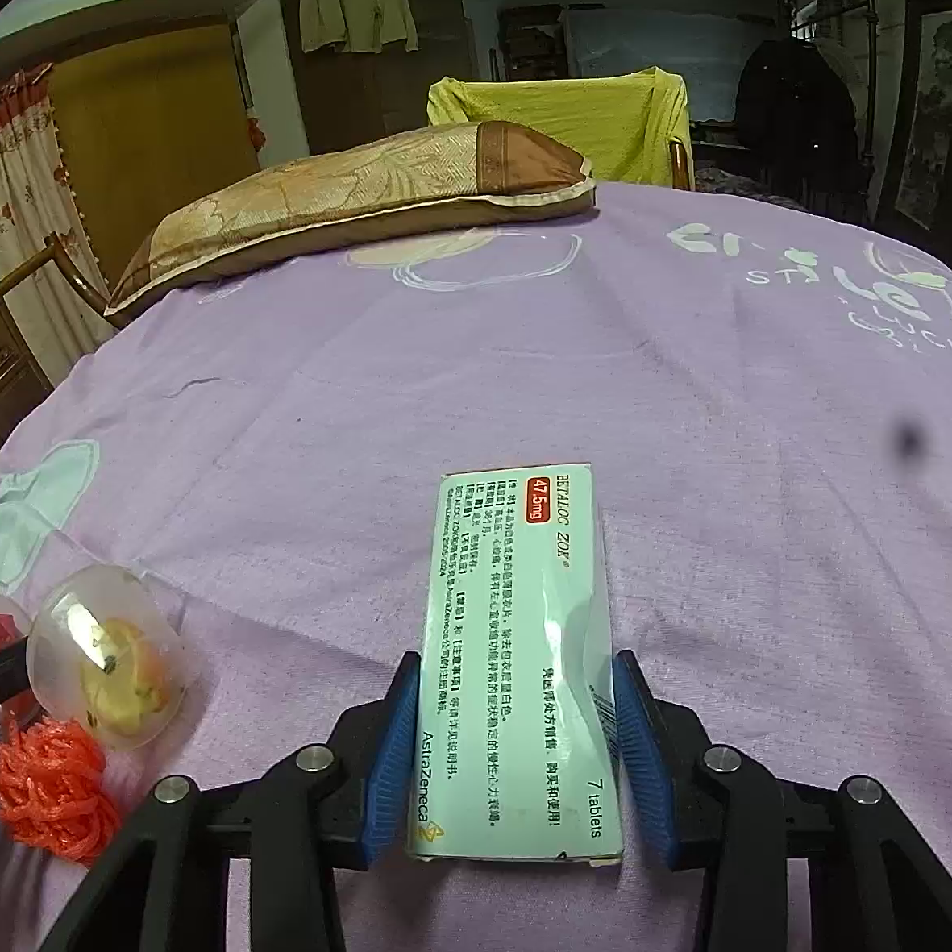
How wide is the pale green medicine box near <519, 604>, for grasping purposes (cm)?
4.2 cm.
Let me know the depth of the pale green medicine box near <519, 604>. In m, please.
0.112 m.
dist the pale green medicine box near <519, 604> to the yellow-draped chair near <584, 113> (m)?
1.123 m.
